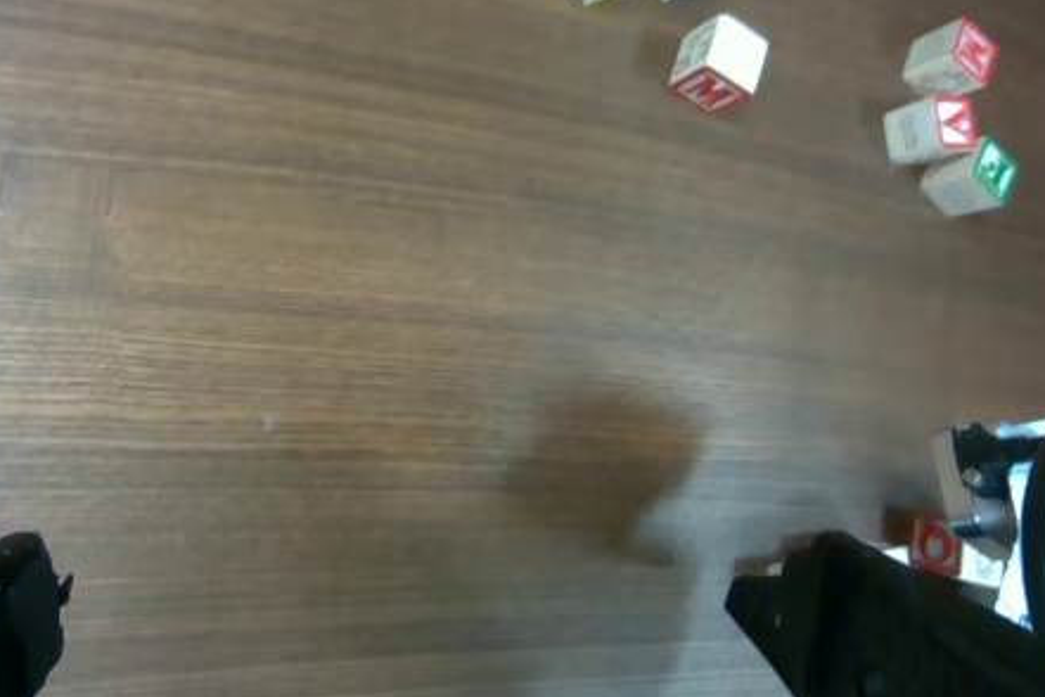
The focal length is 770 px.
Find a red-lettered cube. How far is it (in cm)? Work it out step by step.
Pixel: (723, 50)
Edge pixels: (682, 43), (757, 84)
Span in the image = √((757 − 682)² + (84 − 43)²) = 85 px
Real span ≈ 4.1 cm
Distance from the camera = focal length × real span ÷ span in the image = 770 × 4.1 ÷ 85 = 37.1 cm
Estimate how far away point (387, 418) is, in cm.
31.2
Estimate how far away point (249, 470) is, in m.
0.290
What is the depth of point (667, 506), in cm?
35.3
